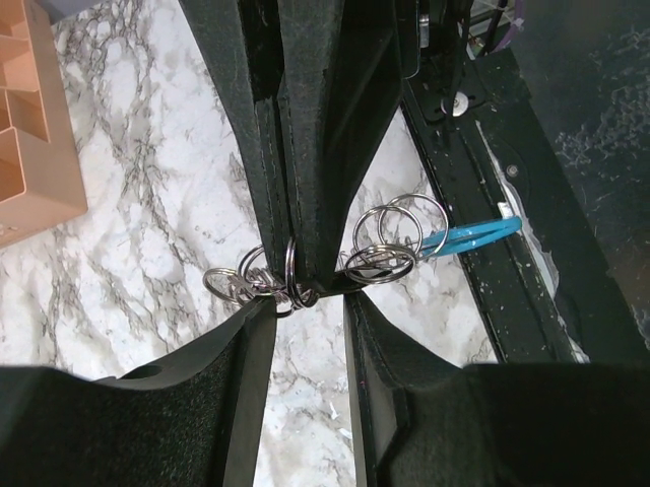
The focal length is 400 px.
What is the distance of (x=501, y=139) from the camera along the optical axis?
0.427m

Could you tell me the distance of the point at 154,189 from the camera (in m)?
0.498

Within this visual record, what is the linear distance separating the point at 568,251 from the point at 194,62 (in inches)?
19.63

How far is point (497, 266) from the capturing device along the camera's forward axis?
1.347 ft

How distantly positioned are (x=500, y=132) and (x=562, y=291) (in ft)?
0.587

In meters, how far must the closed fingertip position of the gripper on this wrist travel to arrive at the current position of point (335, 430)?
0.315

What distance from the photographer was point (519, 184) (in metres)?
0.417

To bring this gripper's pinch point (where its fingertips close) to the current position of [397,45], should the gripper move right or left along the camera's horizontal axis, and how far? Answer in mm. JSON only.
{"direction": "right", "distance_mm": 29}

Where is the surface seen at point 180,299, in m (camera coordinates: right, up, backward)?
(-0.175, -0.060, -0.468)

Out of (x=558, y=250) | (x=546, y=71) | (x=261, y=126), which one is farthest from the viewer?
(x=546, y=71)

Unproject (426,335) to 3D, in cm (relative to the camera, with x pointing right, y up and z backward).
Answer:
(10.1, -9.0, -41.2)

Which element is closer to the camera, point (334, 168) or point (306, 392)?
point (334, 168)

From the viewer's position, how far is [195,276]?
46.9cm

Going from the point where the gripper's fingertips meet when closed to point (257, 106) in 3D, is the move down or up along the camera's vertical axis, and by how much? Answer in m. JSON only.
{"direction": "up", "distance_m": 0.053}

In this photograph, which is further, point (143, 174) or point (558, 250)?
point (143, 174)

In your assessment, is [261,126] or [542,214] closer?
[261,126]

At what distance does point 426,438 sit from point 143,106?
1.899 feet

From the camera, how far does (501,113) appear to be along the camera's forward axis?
43.2 cm

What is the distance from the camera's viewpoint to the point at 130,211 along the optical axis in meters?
0.499

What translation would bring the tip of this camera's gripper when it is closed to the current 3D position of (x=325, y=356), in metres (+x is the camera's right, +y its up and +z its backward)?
(0.004, -0.097, -0.278)

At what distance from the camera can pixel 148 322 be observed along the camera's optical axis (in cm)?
47.1

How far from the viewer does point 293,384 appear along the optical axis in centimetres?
42.9

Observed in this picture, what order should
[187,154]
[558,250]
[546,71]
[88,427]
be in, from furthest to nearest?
[187,154] > [546,71] > [558,250] > [88,427]

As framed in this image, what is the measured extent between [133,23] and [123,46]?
0.035 m

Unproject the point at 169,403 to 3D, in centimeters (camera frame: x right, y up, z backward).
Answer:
(-2.0, -1.9, -4.9)

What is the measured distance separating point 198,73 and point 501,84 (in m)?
0.370

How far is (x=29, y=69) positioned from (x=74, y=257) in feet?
0.895
